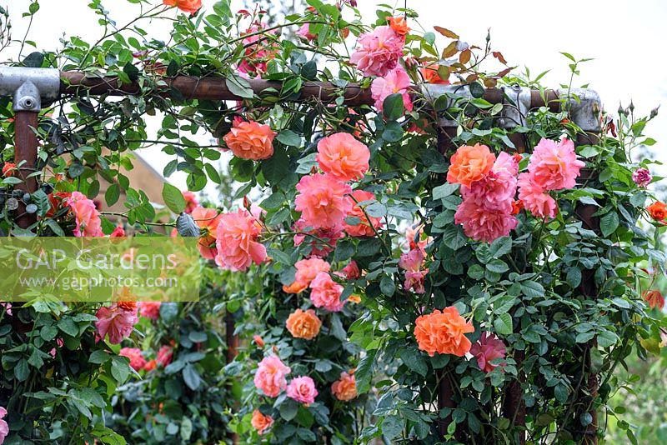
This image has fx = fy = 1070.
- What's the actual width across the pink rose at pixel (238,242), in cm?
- I'd estimate 10.5 cm.
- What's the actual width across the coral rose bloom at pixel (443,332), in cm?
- I'd estimate 10.0 cm.
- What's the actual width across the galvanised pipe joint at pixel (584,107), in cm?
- I'd estimate 7.0 cm.
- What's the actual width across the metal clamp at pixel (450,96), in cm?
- I'd estimate 8.7 cm.
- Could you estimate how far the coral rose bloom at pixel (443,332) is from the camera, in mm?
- Looks like 1823 mm.
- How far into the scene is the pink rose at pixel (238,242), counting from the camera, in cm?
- I'd estimate 190.5 cm.
